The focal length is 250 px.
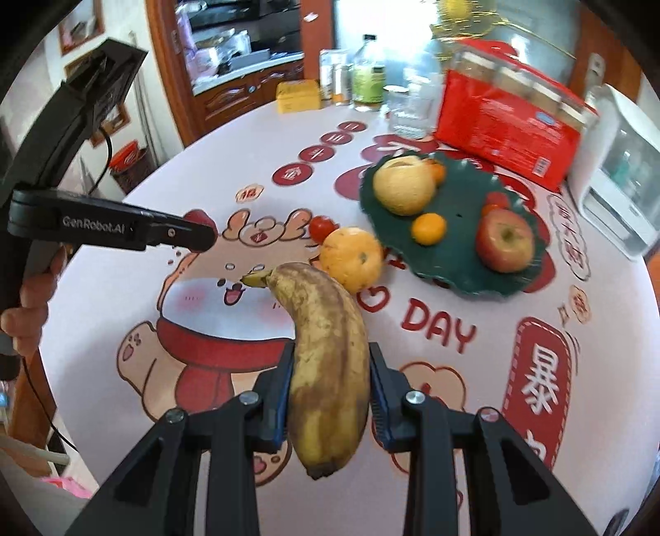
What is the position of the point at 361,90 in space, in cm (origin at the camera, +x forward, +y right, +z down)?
(44.1, 6.7, -43.4)

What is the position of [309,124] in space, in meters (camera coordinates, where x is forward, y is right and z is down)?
(0.437, -0.044, -0.323)

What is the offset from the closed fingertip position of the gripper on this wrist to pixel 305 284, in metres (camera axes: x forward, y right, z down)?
(0.008, -0.015, -0.036)

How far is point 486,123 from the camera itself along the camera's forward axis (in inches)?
12.16

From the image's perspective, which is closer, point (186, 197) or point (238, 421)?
point (238, 421)

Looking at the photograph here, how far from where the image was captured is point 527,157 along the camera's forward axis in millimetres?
313

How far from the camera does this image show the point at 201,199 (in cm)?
31.5

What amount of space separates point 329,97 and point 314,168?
0.38 metres

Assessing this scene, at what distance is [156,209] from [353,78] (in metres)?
0.49

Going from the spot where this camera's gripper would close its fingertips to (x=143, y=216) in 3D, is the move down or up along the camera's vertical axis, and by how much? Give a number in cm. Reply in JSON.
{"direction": "up", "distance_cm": 6.8}

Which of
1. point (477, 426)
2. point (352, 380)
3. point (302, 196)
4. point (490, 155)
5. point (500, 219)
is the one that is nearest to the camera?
point (477, 426)

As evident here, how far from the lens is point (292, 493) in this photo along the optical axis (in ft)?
0.45

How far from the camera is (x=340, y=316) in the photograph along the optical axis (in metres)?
0.11

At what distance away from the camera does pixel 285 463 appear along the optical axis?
150 millimetres

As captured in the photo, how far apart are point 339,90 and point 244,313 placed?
567 millimetres

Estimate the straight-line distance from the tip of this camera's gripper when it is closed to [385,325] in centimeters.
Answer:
9.1

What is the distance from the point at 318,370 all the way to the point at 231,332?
0.14 metres

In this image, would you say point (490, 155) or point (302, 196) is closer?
point (302, 196)

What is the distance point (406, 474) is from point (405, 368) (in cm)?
8.8

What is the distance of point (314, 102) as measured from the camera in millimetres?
474

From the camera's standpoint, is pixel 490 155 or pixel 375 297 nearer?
pixel 375 297

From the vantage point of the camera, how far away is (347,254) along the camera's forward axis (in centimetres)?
18.8

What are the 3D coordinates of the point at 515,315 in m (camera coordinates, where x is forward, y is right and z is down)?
(0.207, 0.189, 0.033)

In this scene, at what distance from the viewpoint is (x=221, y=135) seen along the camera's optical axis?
0.44 metres

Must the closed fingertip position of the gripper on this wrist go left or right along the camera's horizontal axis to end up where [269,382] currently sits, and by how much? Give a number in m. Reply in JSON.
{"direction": "left", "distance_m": 0.025}

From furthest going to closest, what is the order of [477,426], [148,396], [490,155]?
[490,155] > [148,396] > [477,426]

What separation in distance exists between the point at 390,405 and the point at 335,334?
38 millimetres
